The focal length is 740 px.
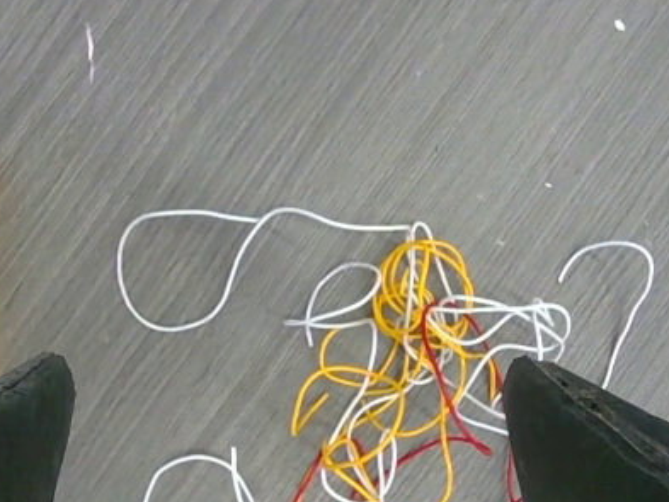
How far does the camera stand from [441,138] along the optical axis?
0.338 m

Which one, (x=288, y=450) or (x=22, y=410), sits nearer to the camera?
(x=22, y=410)

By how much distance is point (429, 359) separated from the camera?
33.0cm

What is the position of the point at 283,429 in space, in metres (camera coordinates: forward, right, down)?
(0.332, -0.023, 0.081)

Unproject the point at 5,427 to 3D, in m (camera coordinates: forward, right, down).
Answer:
(0.110, -0.050, 0.027)

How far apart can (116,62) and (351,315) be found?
0.154 m

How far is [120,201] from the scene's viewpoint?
327mm

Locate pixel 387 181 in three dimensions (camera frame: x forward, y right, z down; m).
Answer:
(0.336, 0.024, -0.031)

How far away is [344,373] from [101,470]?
0.389ft

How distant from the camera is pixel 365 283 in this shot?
33.5 centimetres

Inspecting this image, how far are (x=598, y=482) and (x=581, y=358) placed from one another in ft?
0.829

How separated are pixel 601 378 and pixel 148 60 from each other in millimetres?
253

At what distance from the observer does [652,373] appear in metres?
0.346

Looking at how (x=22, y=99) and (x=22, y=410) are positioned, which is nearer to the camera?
(x=22, y=410)

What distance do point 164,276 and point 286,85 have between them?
0.334 feet

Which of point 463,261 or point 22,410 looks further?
point 463,261

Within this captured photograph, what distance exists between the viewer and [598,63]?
0.344m

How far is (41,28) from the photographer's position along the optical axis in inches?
12.78

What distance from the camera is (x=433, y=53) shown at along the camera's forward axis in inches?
13.32

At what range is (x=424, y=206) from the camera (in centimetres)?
33.8

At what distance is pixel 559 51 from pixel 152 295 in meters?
0.216
